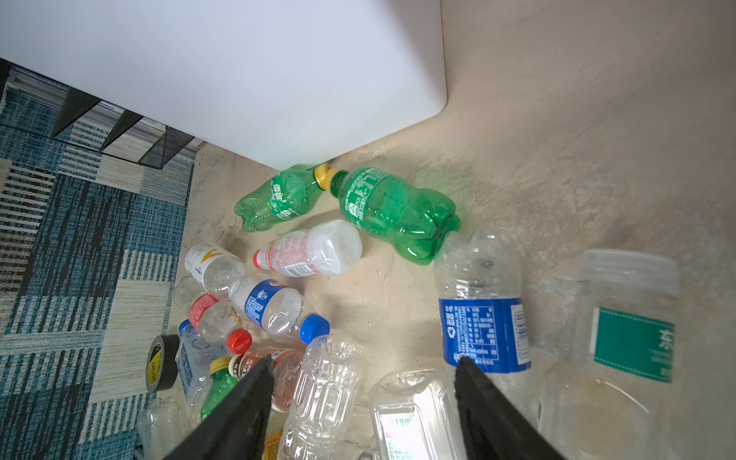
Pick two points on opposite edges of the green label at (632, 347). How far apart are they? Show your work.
Real size ≈ 2.7 cm
Edge pixels: (627, 372), (639, 316)
Apparent size = √((639 − 627)² + (372 − 316)²) = 57 px
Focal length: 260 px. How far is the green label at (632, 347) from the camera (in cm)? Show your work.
Distance = focal length × real size ÷ apparent size = 260 × 2.7 ÷ 57 = 12.3 cm
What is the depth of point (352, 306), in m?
0.30
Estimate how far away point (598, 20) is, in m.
0.21
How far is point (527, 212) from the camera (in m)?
0.21
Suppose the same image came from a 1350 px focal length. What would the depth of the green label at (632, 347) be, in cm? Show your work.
Distance = focal length × real size ÷ apparent size = 1350 × 2.7 ÷ 57 = 63.9 cm
